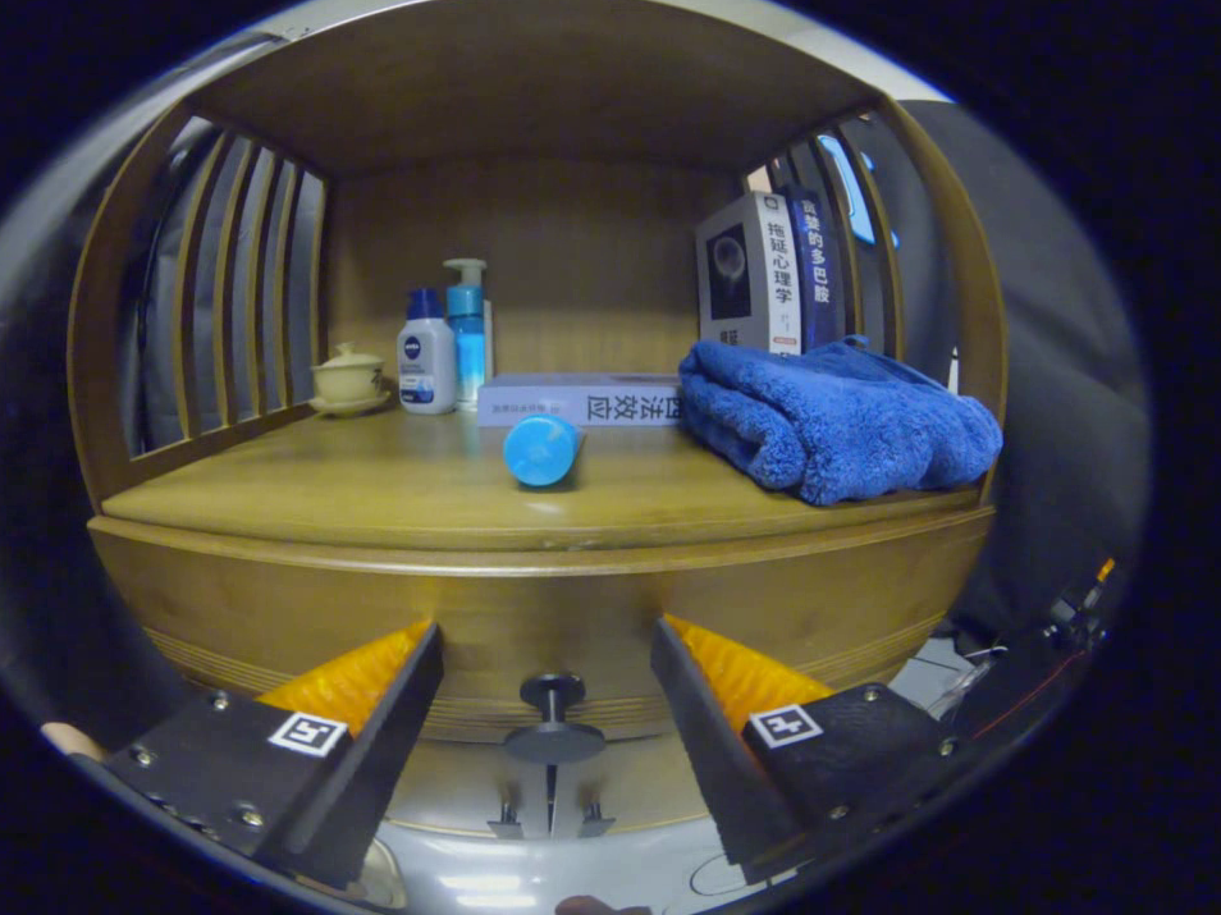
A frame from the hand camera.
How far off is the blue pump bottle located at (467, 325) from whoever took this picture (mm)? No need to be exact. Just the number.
385
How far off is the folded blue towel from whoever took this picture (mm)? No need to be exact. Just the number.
144
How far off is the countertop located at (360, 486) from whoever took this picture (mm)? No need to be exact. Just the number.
192
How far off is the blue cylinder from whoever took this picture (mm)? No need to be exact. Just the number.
180
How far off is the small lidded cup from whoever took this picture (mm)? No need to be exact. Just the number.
374
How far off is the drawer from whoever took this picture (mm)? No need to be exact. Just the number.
140
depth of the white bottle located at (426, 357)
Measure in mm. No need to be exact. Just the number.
370
